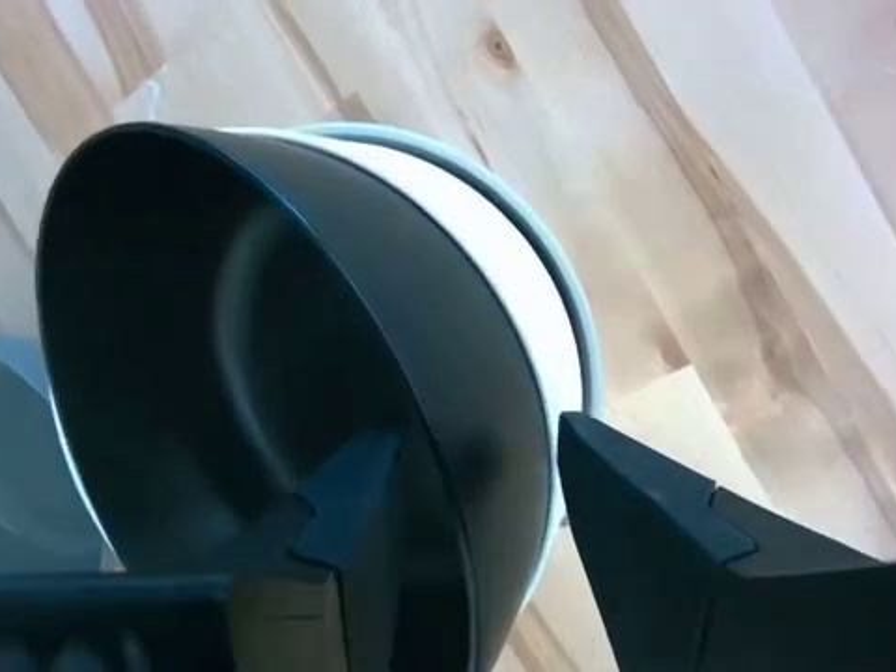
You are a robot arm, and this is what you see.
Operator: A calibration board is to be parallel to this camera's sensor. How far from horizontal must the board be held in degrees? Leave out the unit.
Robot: 17
